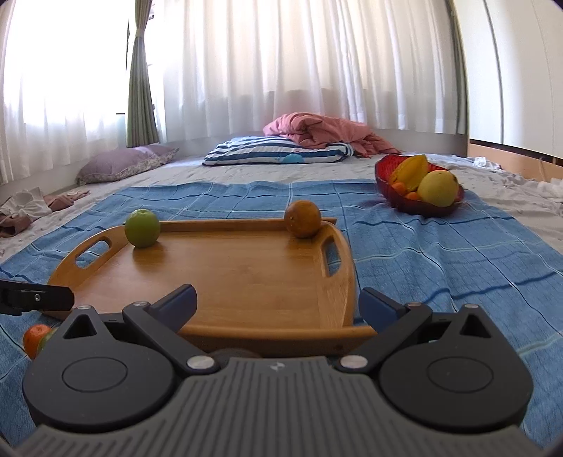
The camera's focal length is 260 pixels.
Quick check: how far is the striped pillow at (278, 155) from the green fruit at (141, 227)? In centimeters, please. No need to be exact. Don't use digits.
Answer:
eighty-eight centimetres
Assess if the green fruit at (141, 227) is at a larger distance from the camera than the spot at (200, 122).
Answer:
no
I'm wondering how far the red bowl at (412, 206) is from the pink blanket at (327, 135). In centimeters, please. No need to be exact. Don't use digits.
Answer:
seventy-seven centimetres
Which one is farther, camera-wise: the pink blanket at (327, 135) or the red bowl at (412, 206)?
Answer:
the pink blanket
Please tell me the depth of the striped pillow at (278, 155) as seen from the camera. In centimeters, please. No need to be exact. Don't use digits.
Answer:
one hundred fifteen centimetres
So how far is the spot at (200, 122) from the orange at (303, 223)? In centimeters, please. No need to be exact. Don't use digits.
Answer:
one hundred sixty-one centimetres
